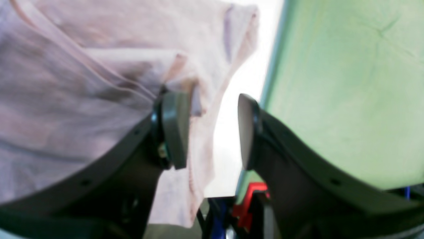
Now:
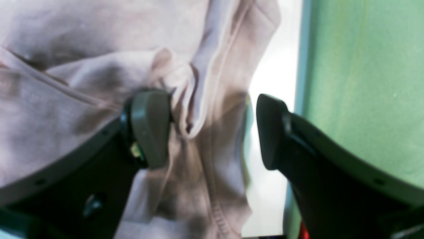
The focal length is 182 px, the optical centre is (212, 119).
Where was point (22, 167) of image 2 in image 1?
[56, 126]
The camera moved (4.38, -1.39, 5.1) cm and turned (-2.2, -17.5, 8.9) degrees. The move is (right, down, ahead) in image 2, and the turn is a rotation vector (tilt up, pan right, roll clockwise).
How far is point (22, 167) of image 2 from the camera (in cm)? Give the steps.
In image 1: (56, 126)
Lens distortion: too large to triangulate
Depth ~ 10.1 cm
